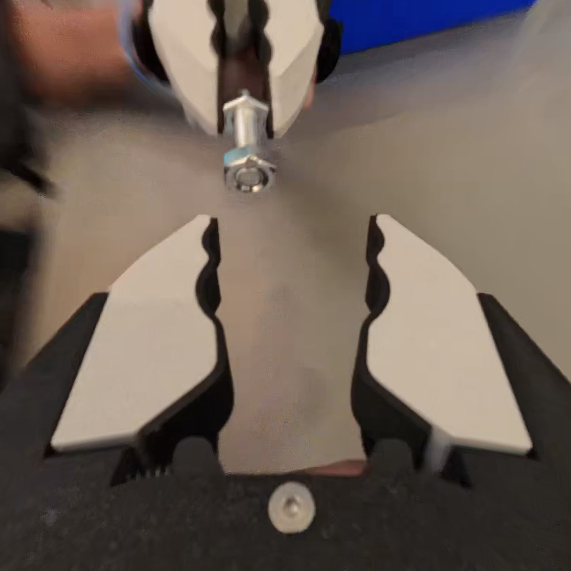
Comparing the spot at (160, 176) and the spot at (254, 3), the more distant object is the spot at (160, 176).
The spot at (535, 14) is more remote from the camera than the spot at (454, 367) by 252 millimetres.
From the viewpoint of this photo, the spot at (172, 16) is 137 millimetres away.
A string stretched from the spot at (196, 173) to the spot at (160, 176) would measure 32 millimetres.
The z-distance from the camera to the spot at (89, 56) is 306 millimetres.
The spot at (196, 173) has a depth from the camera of 314 millimetres.
